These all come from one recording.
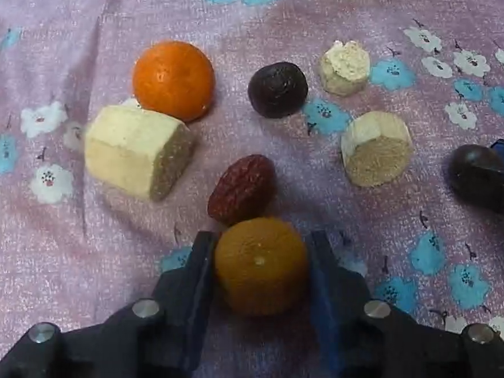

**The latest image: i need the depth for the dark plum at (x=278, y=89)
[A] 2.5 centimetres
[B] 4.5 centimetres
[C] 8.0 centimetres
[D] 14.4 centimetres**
D

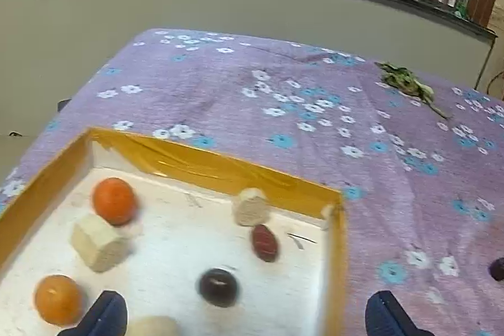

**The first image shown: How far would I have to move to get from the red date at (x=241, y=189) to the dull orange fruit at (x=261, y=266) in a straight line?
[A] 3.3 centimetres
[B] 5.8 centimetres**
A

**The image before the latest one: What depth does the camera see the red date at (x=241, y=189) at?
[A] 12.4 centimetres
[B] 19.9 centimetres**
A

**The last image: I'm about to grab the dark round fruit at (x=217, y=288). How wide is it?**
2.7 centimetres

